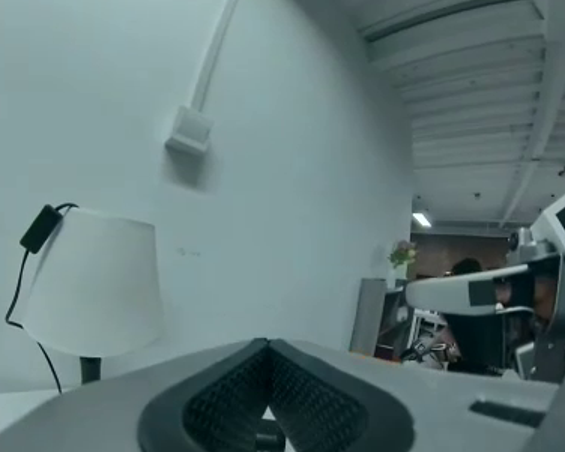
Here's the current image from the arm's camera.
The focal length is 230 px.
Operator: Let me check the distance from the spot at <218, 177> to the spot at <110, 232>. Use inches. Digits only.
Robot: 13.4
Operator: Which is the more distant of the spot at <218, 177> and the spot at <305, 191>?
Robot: spot at <305, 191>
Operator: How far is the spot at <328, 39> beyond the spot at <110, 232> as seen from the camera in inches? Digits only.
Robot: 27.7
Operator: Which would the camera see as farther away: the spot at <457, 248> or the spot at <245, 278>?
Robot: spot at <457, 248>
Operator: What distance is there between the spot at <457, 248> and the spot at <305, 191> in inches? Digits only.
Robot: 246.4
